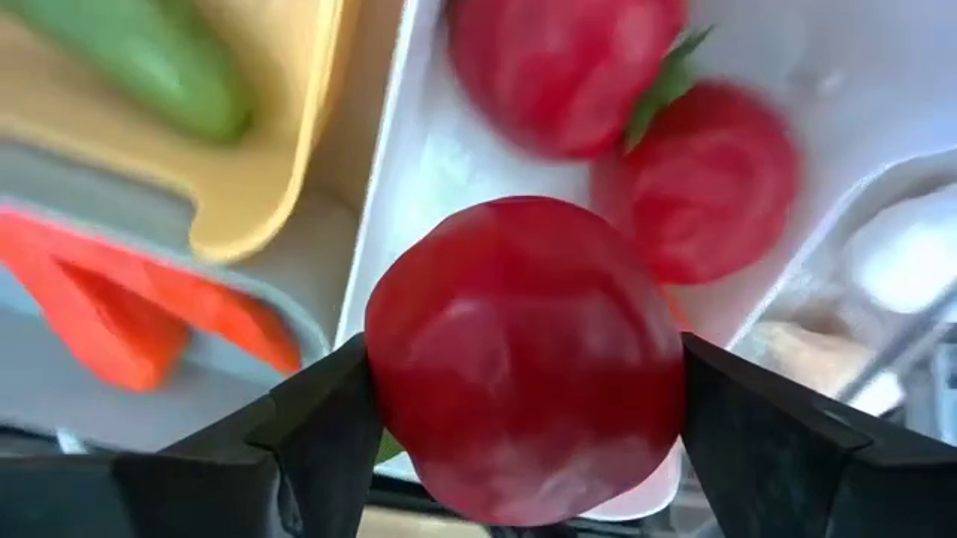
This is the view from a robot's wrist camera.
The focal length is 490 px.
How wide is the red tomato at <527, 359>, for grasping purposes (cm)? Number only.
5.6

What's the camera depth reading for the yellow tray (cm)? Number only.
16.1

